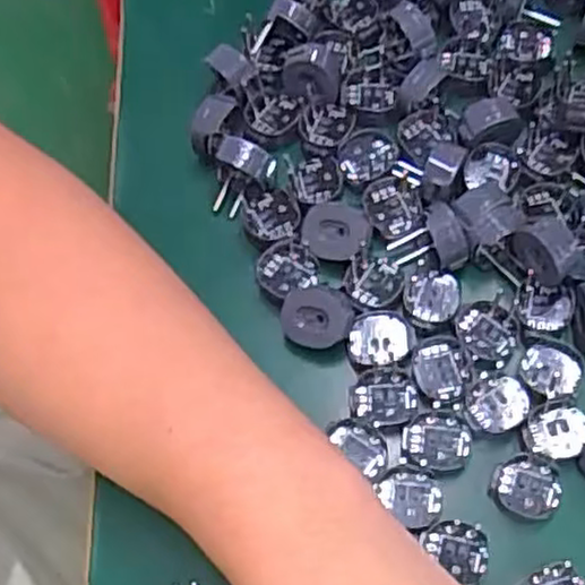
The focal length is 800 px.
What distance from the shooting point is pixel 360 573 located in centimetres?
24.9

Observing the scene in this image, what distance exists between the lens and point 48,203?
0.332m

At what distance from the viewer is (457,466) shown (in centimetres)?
31.6

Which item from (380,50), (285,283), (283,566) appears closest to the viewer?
(283,566)

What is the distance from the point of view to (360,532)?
257 millimetres

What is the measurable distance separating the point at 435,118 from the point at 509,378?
0.431 ft

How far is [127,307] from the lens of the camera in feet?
0.985

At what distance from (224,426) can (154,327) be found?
1.90 inches

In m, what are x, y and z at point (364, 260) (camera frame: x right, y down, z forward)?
(0.033, -0.014, 0.357)

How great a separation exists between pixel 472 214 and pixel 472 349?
0.059 meters

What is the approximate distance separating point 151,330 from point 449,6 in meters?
0.231

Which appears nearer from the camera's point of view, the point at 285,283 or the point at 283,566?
the point at 283,566

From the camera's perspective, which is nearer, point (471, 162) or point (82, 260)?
point (82, 260)

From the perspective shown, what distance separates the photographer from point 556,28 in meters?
0.398

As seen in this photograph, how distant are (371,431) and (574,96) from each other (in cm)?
18.3

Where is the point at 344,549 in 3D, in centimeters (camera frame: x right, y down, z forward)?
(1.7, 8.3, 25.2)

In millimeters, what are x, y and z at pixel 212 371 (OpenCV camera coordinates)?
(-28, 29, 287)

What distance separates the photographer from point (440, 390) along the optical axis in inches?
12.89

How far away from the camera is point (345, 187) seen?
1.224 feet

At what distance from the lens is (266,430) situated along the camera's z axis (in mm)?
272

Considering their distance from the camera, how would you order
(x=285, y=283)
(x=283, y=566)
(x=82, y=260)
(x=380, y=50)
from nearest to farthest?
1. (x=283, y=566)
2. (x=82, y=260)
3. (x=285, y=283)
4. (x=380, y=50)

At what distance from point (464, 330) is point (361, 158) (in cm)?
9.7

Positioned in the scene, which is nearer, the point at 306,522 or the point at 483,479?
the point at 306,522
